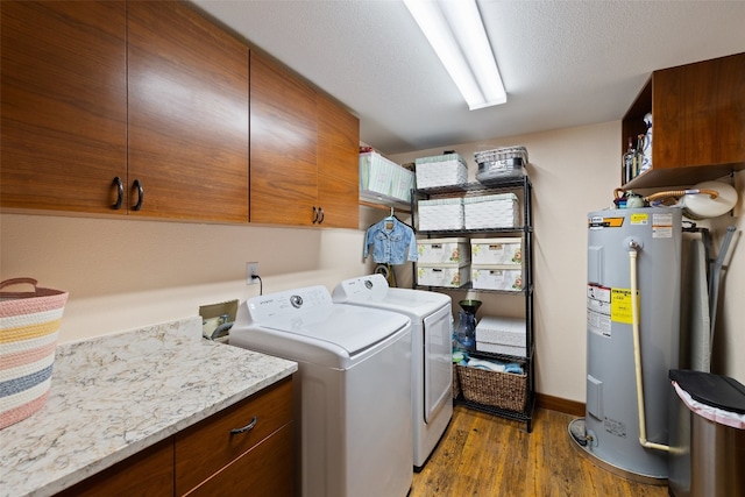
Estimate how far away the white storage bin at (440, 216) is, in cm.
260.4
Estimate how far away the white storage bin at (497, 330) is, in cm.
241.1
